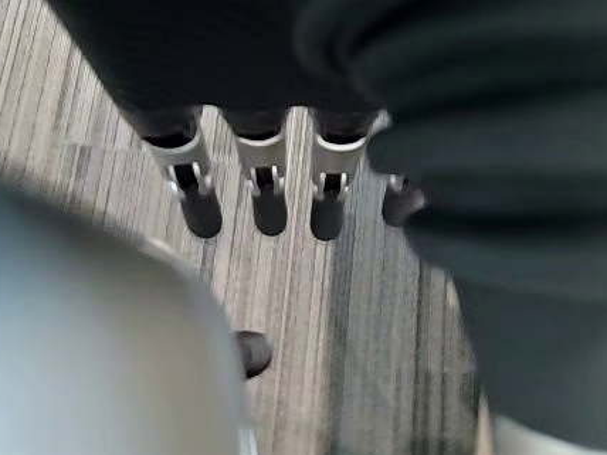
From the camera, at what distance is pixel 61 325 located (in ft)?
0.421

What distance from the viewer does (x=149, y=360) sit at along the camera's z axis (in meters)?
0.146

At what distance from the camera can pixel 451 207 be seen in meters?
0.066

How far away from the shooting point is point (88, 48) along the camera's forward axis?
8.0 cm

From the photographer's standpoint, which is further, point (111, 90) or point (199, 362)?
point (199, 362)

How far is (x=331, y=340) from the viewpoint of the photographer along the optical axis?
0.561 metres

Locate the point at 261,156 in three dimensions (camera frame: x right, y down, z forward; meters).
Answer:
(-0.016, -0.026, 0.161)

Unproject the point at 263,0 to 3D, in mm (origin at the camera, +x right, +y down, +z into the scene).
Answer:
(-6, -33, 66)

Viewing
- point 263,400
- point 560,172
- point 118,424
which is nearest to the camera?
point 560,172

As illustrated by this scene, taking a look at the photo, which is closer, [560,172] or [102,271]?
[560,172]

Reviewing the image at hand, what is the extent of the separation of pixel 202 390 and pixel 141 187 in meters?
0.472

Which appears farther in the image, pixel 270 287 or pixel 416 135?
pixel 270 287

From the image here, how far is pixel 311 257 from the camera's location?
594mm

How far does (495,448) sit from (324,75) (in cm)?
7.2

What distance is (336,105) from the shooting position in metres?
0.093

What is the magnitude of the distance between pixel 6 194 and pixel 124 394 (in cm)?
7.9

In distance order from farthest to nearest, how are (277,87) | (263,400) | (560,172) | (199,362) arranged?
(263,400) → (199,362) → (277,87) → (560,172)

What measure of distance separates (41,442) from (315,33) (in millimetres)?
123

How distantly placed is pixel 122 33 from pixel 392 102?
47 millimetres

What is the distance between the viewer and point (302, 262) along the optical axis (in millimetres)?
590

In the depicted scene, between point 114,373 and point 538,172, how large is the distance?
13.1 centimetres

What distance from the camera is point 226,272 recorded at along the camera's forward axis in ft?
1.886

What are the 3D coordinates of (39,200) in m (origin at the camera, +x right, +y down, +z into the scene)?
(-0.096, -0.010, 0.153)
